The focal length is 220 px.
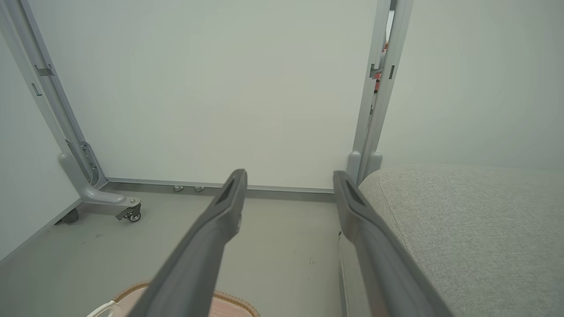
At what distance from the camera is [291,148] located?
2.366 feet

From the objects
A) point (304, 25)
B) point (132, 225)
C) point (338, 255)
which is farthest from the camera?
point (132, 225)

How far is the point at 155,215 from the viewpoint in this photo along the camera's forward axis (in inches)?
30.76

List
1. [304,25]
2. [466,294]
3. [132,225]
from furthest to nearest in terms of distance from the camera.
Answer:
[132,225]
[304,25]
[466,294]

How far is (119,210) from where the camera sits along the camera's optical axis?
30.22 inches

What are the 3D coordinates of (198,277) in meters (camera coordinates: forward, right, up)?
(0.062, -0.024, -0.035)

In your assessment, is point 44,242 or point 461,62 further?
point 44,242

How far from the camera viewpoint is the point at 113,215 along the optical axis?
0.78 meters

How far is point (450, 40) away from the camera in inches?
20.89

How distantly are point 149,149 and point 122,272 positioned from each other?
1.303 feet

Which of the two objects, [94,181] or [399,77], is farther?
[94,181]

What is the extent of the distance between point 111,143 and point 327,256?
0.84 metres

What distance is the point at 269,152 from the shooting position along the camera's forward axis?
2.411 feet

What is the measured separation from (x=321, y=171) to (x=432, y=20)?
516 millimetres

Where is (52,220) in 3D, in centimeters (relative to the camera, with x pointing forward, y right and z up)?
(63.6, -71.2, -19.2)

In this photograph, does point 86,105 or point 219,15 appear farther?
point 86,105

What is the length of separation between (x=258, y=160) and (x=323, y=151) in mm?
226

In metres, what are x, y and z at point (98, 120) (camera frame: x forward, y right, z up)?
(0.725, -0.633, 0.131)

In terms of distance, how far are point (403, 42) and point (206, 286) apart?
0.68m

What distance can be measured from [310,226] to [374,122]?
0.40m

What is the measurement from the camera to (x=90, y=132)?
0.75 metres

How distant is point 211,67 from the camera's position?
0.61m

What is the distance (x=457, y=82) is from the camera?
577mm
